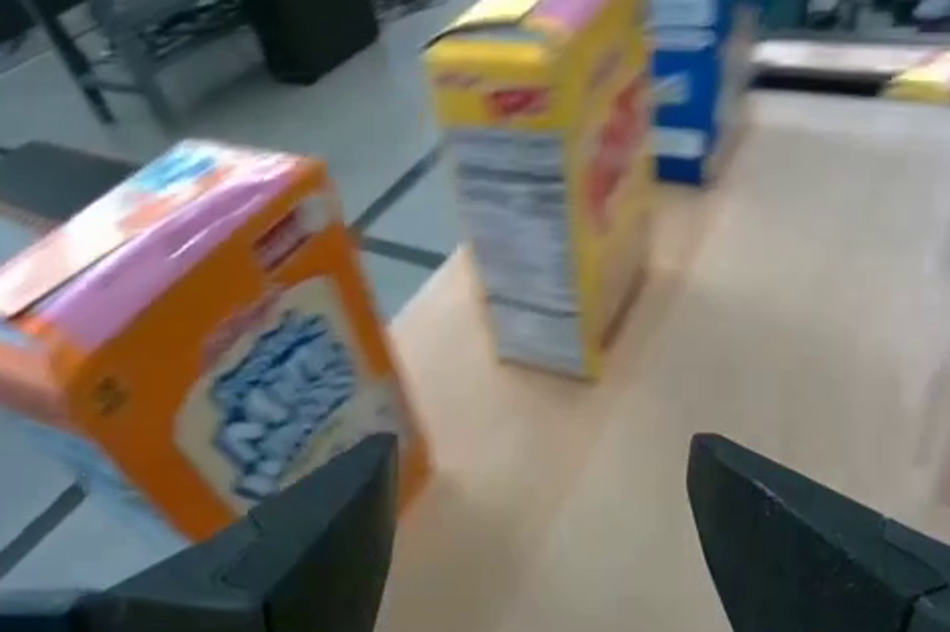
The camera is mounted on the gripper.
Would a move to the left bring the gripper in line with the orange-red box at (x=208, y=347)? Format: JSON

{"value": true}

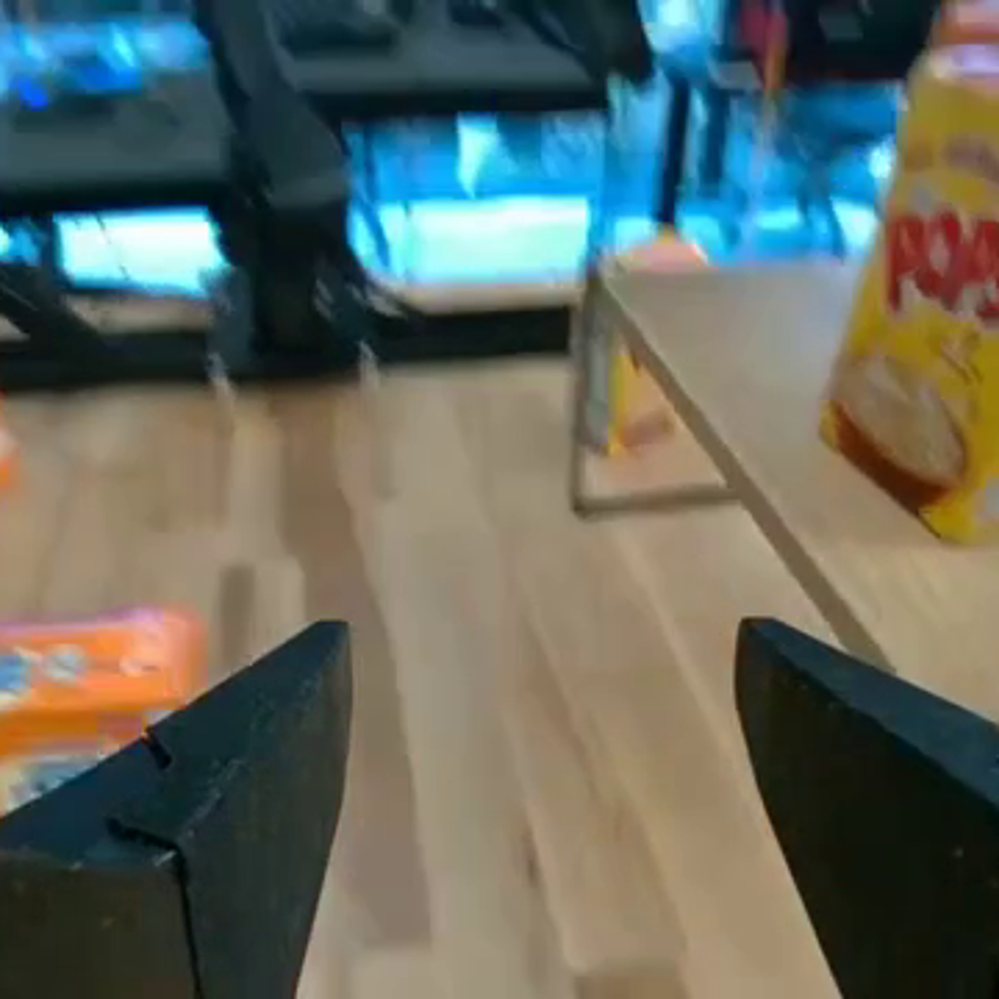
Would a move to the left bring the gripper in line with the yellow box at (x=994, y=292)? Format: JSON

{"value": false}

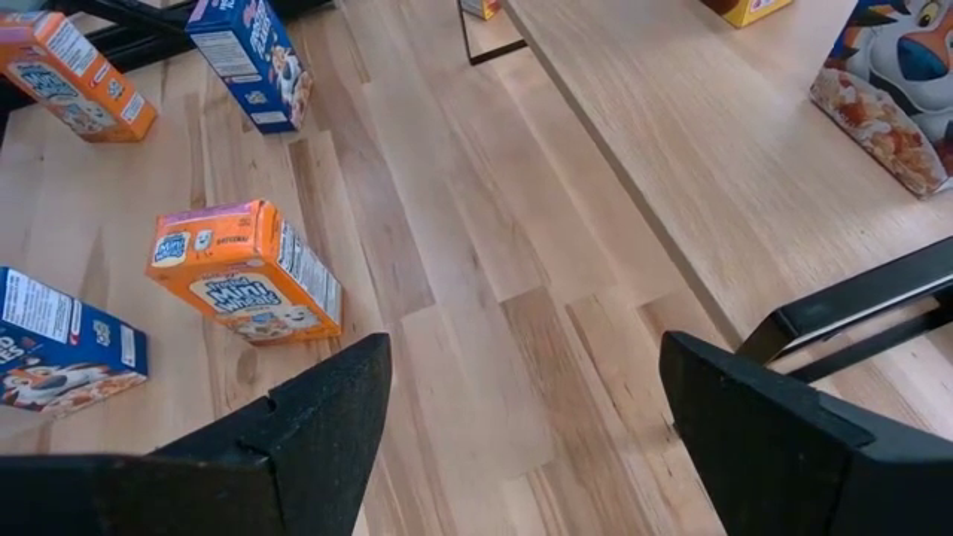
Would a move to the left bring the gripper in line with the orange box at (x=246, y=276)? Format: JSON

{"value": true}

